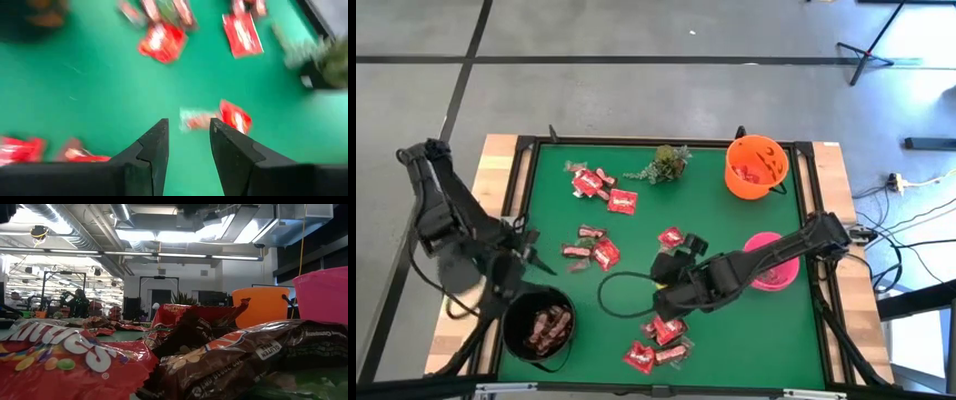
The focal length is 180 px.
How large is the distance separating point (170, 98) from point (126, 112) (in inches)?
3.12

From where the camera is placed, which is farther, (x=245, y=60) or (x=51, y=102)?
(x=245, y=60)

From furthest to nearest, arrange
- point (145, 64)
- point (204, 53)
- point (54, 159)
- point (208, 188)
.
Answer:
point (204, 53), point (145, 64), point (208, 188), point (54, 159)

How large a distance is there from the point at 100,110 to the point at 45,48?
14.5 centimetres

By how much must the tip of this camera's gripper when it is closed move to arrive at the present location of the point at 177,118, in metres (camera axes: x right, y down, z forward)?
(-0.003, 0.019, 0.200)

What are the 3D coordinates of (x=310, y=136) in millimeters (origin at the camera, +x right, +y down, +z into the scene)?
(273, 77, 350)

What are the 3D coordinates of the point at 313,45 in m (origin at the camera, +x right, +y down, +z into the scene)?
(0.269, -0.097, 0.335)

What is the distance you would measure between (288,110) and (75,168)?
410 mm

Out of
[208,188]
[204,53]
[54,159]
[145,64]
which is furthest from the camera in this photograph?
[204,53]

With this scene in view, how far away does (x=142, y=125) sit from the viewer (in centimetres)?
29.6

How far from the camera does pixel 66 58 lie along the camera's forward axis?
302mm

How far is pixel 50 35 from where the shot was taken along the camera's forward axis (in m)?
0.299

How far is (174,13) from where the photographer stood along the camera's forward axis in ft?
1.116

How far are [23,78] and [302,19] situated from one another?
59.5 centimetres

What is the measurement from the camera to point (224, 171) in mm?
86

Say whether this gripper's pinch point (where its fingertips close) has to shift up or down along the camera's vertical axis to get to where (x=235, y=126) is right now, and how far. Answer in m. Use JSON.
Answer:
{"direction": "down", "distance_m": 0.030}

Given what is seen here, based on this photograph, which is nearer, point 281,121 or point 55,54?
point 55,54

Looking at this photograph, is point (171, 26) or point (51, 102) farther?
point (171, 26)

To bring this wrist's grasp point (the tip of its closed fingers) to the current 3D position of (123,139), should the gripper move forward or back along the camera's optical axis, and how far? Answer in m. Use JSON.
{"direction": "forward", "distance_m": 0.175}

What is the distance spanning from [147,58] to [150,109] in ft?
0.315

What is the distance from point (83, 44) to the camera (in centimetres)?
31.3

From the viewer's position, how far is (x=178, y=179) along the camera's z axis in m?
0.284

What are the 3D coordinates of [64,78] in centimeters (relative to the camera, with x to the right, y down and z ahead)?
(-17.9, -3.1, 29.3)

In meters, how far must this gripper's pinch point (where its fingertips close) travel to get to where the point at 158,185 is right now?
0.044

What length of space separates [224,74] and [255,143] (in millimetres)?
293

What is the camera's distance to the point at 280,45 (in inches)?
15.57

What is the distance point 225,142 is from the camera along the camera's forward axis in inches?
3.27
